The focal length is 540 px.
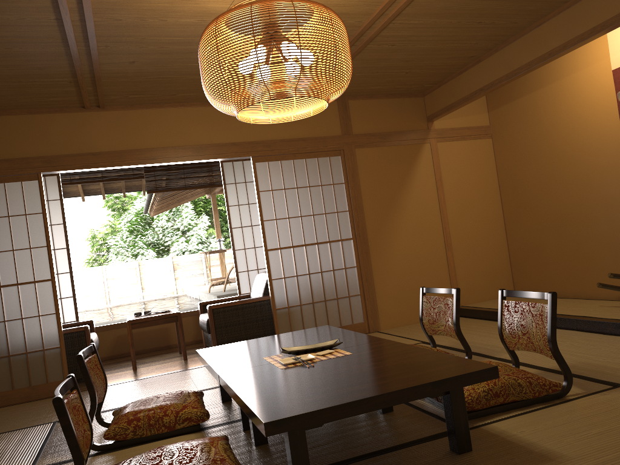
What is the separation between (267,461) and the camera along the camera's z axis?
8.11 feet

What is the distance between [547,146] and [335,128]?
216 cm

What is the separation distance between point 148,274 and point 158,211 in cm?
205

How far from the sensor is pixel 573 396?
2766mm

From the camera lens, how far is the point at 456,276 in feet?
19.6

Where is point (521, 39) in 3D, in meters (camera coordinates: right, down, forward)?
(1.77, -1.71, 4.50)

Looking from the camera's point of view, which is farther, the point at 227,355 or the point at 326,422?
the point at 227,355

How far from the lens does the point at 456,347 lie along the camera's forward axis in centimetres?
429

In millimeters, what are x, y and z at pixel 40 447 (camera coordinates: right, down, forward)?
(-1605, 1213, 3194)

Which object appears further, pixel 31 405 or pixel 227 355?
pixel 31 405

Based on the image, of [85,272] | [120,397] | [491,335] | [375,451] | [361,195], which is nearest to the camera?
[375,451]

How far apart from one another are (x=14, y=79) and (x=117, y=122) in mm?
1027

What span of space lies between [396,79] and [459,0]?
1614 mm

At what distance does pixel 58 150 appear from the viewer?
4.75m

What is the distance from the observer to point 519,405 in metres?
2.70

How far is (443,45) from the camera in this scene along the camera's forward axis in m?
4.54

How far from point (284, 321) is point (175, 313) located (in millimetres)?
2785

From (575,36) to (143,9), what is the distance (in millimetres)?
3070

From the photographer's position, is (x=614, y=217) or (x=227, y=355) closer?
(x=227, y=355)

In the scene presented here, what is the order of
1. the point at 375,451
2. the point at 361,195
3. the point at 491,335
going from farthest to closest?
the point at 361,195
the point at 491,335
the point at 375,451

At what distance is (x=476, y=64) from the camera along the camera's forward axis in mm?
5062

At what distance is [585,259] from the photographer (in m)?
5.20

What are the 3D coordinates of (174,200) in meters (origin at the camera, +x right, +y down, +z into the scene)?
(-2.59, -0.82, 10.26)
